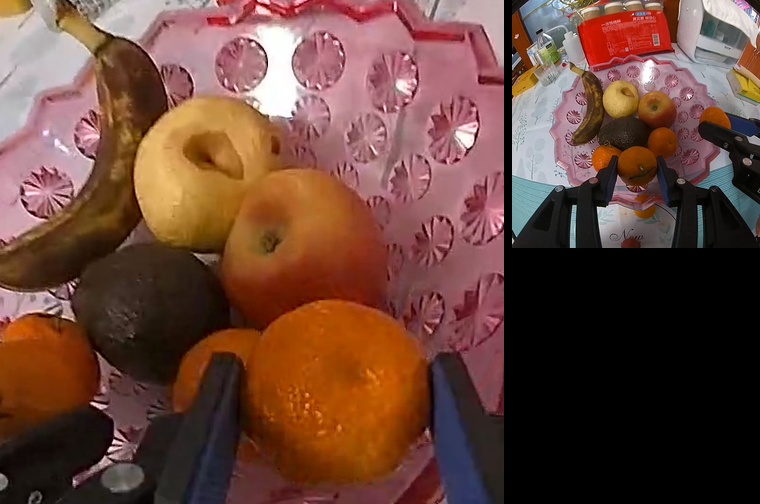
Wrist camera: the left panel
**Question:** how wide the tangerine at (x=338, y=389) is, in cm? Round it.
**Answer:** roughly 4 centimeters

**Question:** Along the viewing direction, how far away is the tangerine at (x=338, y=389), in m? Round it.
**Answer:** roughly 0.11 meters

